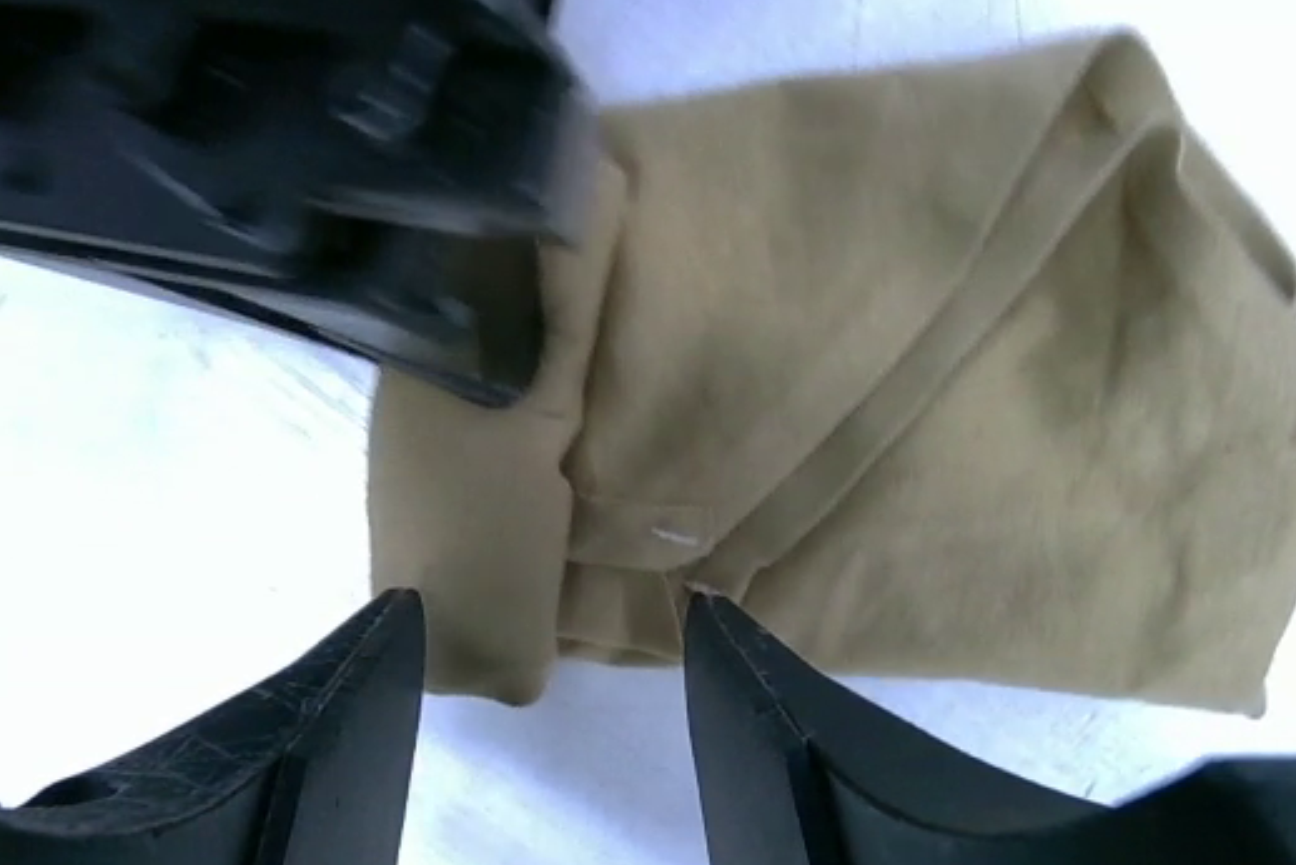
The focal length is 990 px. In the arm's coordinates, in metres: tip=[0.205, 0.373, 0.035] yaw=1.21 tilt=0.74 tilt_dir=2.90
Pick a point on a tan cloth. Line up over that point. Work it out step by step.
Tan cloth: at (936, 364)
Going straight down, the gripper lands at: (548, 567)
Error right in the picture: about 0.065 m
Error up in the picture: about 0.035 m
Picture right, in the arm's axes = (cos(yaw), sin(yaw)) = (cos(1.21), sin(1.21)) = (0.353, 0.936)
Picture up, in the arm's axes = (-sin(yaw), cos(yaw)) = (-0.936, 0.353)
Move = error right * picture right + error up * picture up = 0.065 * (0.353, 0.936) + 0.035 * (-0.936, 0.353) = (-0.010, 0.073) m
Target = tip + move = (0.205, 0.373) + (-0.010, 0.073) = (0.195, 0.446) m
Distance to move = sqrt((-0.010)^2 + 0.073^2) = 0.074 m
Already lined up (within 0.02 m)? 0.074 >= 0.02, so no
